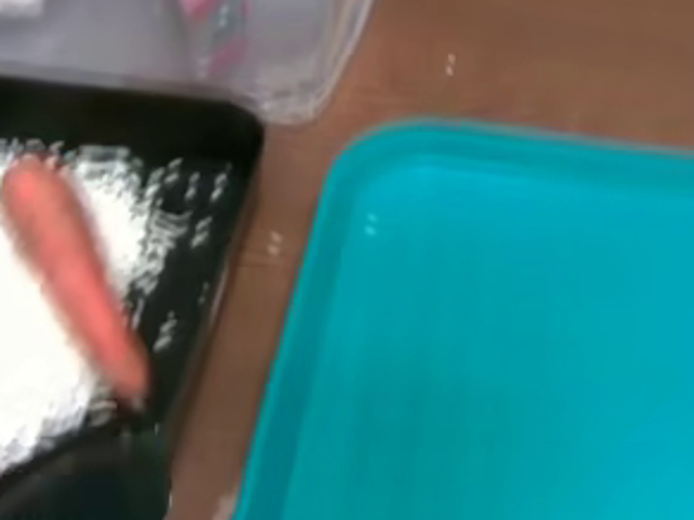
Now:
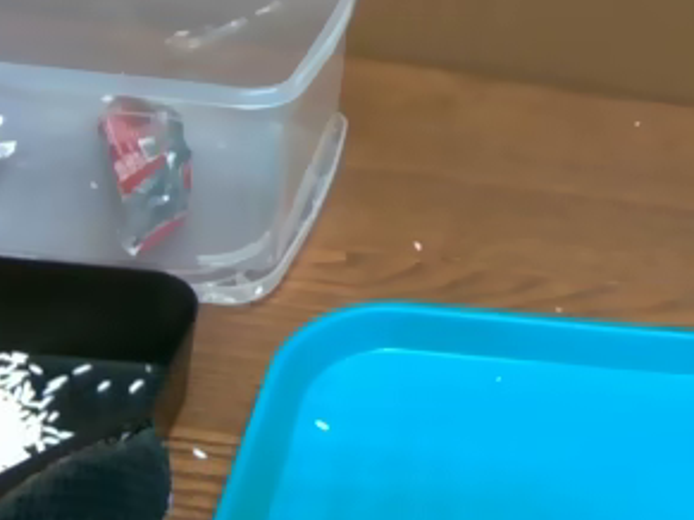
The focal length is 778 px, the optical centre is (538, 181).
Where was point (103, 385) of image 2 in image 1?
[189, 192]
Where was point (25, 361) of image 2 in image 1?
[125, 163]
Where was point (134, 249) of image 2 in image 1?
[203, 73]
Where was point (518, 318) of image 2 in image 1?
[539, 141]
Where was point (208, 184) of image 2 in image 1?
[263, 15]
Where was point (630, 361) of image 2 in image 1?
[635, 181]
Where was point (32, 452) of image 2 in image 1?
[143, 243]
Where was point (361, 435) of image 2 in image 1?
[405, 237]
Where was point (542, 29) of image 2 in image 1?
out of view
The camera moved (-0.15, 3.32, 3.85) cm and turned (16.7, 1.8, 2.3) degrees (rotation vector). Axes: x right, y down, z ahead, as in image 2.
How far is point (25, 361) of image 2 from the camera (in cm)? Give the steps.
Same point in image 1: (125, 163)
Lens distortion: too large to triangulate
Depth ≈ 29.9 cm
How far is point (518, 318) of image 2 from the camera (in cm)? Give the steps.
Same point in image 1: (539, 141)
Lens distortion: small
Without the rotation = (539, 141) rotated by (-16.7, -1.8, -2.3) degrees = (517, 372)
Disparity in y = 372 − 318 = 54 px
Pixels from centre = 372 − 181 = 191 px
Depth = (focal length × move down − pixels from centre × move ahead) ÷ disparity = (778 × 3.32 − 191 × 3.85) ÷ 54 = (2582.96 − 735.35) ÷ 54 = 1847.61 ÷ 54 = 34.2 cm
